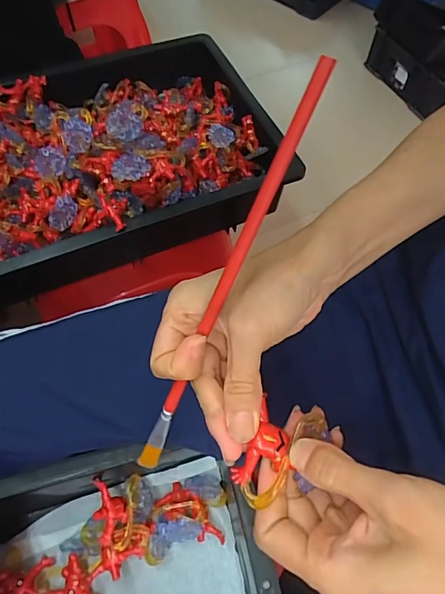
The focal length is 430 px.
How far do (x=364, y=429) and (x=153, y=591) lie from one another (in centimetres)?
23.1

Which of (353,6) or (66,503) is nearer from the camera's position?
(66,503)

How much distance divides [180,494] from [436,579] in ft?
0.903

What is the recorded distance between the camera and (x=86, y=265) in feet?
1.654

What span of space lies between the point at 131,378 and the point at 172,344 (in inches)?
3.40

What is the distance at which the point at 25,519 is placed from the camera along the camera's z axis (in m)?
0.422

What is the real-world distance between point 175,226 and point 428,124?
28.4 centimetres

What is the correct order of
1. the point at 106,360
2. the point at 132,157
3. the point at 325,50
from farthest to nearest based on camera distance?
the point at 325,50, the point at 132,157, the point at 106,360

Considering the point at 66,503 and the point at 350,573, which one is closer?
the point at 350,573

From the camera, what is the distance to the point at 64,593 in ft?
1.269

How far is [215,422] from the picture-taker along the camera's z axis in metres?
0.240

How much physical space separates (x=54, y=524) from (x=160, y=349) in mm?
268

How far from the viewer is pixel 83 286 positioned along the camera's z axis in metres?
0.591

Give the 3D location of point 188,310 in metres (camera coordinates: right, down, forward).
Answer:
(-0.019, 0.007, 0.248)

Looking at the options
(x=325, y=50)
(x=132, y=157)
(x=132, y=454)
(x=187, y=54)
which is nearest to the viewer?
(x=132, y=454)

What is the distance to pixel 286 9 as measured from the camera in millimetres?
1746

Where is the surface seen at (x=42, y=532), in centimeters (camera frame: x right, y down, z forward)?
(-16.1, 21.0, 41.5)

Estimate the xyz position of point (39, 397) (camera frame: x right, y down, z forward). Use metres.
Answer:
(-0.124, 0.067, 0.307)

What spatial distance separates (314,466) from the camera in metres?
0.224

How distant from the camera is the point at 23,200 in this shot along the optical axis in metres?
0.504

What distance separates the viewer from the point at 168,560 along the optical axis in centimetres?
41.1

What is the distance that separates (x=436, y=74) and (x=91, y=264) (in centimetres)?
120.7

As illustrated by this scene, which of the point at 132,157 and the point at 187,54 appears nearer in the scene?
the point at 132,157
